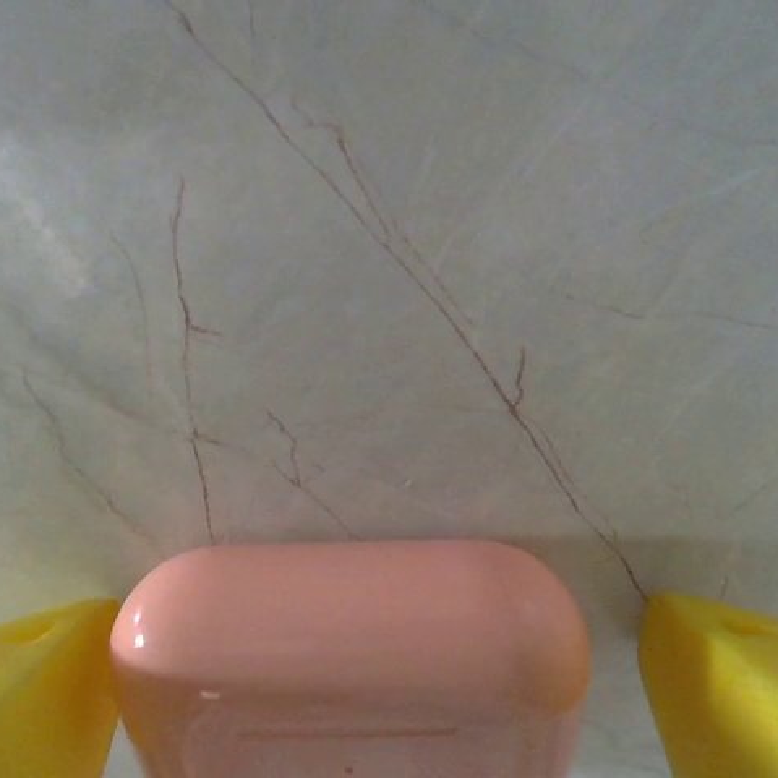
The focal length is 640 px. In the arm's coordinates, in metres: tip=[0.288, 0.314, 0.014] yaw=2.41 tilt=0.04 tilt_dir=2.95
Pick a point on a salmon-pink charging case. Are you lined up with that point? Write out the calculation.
Salmon-pink charging case: at (414, 657)
Going straight down, the gripper lands at: (381, 631)
Error right in the picture ≈ 0.004 m
Error up in the picture ≈ 0.013 m, after correcting for the viewing angle (in raw pixels, the point is below the landing spot)
Picture right, in the arm's axes = (cos(yaw), sin(yaw)) = (cos(2.41), sin(2.41)) = (-0.744, 0.668)
Picture up, in the arm's axes = (-sin(yaw), cos(yaw)) = (-0.668, -0.744)
Move = error right × picture right + error up × picture up = 0.004 × (-0.744, 0.668) + 0.013 × (-0.668, -0.744) = (-0.012, -0.007) m
Target = tip + move = (0.288, 0.314) + (-0.012, -0.007) = (0.276, 0.307) m
Length of the move = √((-0.012)² + (-0.007)²) = 0.014 m
Lined up (within 0.02 m)? 0.014 < 0.02, so yes
